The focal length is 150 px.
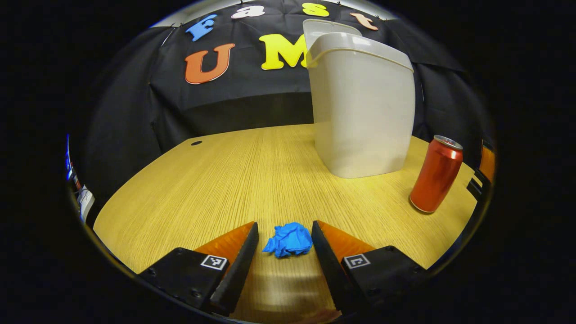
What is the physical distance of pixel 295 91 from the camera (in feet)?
1.799

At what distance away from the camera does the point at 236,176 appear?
250 mm

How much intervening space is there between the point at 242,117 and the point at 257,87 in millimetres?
168

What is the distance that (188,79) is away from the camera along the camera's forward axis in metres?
0.458

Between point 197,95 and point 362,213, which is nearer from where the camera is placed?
point 362,213

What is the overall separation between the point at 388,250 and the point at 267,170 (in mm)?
235

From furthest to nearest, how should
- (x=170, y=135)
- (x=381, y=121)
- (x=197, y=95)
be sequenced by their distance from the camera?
1. (x=170, y=135)
2. (x=197, y=95)
3. (x=381, y=121)

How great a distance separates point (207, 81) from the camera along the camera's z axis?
0.490m

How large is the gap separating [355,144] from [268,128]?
0.450 metres

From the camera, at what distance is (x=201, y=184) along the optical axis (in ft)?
0.741

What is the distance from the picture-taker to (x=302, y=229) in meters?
0.131

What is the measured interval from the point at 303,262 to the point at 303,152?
0.883 ft

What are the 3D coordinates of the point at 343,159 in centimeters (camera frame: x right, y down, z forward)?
(8.8, -1.1, 21.2)

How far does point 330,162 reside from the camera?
0.786 ft

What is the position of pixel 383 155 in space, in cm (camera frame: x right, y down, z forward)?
(16.4, -2.1, 20.3)

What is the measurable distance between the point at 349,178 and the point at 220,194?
0.212m

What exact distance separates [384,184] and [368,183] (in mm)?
29

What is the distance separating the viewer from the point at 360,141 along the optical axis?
189mm

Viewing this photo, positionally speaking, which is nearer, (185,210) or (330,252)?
(330,252)

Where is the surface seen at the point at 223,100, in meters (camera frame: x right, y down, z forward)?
(-0.280, -0.334, 0.539)

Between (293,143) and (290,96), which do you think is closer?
(293,143)

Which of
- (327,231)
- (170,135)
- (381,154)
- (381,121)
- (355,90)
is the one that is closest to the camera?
(327,231)

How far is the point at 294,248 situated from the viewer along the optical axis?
11.0 cm
